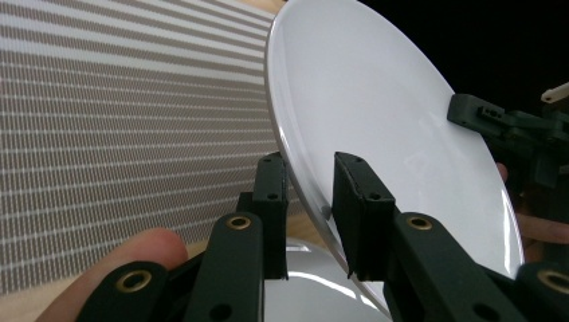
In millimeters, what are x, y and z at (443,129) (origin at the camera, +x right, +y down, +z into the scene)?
(112, -23, 205)

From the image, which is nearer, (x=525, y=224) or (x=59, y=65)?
(x=59, y=65)

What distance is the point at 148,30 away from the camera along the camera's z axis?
270 millimetres

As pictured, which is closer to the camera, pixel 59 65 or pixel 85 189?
pixel 85 189

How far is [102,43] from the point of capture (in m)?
0.232

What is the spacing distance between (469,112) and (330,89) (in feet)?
0.429

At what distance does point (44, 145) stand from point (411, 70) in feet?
0.784

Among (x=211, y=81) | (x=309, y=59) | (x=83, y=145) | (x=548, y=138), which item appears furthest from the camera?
(x=211, y=81)

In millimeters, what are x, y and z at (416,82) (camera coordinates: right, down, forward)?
(92, -55, 203)

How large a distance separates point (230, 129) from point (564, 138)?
0.850ft

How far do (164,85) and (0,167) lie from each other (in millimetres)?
125

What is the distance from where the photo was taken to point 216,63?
0.303 meters

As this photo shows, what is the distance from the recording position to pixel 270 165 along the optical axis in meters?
0.088

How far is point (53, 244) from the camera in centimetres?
15.1

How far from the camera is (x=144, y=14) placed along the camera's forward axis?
0.277 m

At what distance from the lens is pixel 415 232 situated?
6.4cm

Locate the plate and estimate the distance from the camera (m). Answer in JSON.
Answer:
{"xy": [376, 113], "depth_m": 0.180}

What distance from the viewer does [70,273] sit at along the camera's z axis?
5.88 inches
